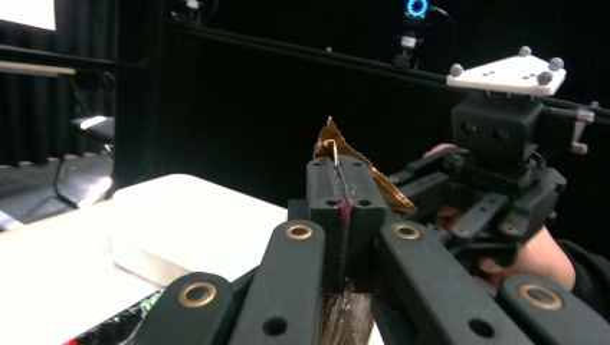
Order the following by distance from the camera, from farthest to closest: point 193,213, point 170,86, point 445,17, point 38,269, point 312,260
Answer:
point 170,86 → point 445,17 → point 193,213 → point 38,269 → point 312,260

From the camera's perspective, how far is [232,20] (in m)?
1.24

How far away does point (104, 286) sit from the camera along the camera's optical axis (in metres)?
0.36

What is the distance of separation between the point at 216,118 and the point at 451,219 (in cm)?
119.0

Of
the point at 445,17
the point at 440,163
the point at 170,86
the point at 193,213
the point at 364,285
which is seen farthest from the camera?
the point at 170,86

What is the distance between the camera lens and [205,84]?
1.27 m

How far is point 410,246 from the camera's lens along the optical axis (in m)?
0.07

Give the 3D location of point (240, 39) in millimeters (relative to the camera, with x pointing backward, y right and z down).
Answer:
(-1150, -237, -493)

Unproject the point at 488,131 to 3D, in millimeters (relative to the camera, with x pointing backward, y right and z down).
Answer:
(-192, 113, -26)

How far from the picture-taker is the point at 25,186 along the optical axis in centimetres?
173.3

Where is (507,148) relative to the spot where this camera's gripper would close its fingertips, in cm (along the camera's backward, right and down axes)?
(-7.5, 11.3, -2.2)

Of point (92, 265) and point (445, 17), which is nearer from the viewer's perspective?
point (92, 265)

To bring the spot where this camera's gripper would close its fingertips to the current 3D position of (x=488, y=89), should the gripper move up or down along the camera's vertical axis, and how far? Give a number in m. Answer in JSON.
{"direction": "up", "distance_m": 0.060}

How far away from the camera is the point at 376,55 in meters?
1.09

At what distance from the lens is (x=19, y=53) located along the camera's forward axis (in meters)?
0.87

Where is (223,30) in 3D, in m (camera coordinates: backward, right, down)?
(-1.185, -0.311, -0.542)

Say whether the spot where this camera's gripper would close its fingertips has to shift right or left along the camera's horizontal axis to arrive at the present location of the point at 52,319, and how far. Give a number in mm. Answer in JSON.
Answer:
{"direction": "left", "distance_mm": 256}

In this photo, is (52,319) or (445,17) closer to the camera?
(52,319)

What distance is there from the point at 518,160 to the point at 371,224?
15.9 cm

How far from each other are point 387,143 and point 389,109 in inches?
4.39

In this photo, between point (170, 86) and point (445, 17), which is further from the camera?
point (170, 86)

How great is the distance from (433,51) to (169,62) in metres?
1.03

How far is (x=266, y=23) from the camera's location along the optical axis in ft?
3.94

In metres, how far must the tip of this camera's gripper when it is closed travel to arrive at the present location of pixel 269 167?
1.15

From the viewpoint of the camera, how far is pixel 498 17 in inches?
37.36

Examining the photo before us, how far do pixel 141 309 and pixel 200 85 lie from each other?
112.3 centimetres

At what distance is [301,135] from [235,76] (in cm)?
35.6
